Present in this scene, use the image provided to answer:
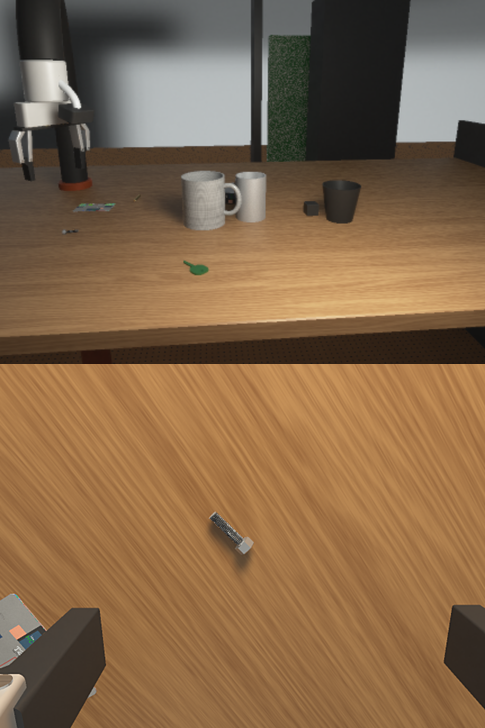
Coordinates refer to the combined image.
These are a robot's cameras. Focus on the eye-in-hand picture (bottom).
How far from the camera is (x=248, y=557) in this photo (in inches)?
9.61

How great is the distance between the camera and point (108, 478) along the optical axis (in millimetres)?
229

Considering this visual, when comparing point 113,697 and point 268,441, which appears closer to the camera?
point 268,441

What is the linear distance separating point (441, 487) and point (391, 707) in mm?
153

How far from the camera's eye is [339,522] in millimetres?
238

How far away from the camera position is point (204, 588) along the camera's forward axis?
0.820 ft

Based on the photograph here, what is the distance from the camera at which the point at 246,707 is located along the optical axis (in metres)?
0.276

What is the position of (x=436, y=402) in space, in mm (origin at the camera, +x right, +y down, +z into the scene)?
(105, -78, 218)

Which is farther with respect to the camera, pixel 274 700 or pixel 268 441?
pixel 274 700

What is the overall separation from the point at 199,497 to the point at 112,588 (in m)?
0.080

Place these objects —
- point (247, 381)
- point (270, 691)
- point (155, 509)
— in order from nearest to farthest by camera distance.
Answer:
point (247, 381)
point (155, 509)
point (270, 691)

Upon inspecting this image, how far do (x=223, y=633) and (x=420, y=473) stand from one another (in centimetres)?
15.4

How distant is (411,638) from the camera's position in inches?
10.29

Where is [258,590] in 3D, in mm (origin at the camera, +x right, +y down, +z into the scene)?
(10, 28, 251)

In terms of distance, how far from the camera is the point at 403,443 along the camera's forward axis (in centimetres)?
22.4

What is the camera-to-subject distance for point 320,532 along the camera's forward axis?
23.9 centimetres

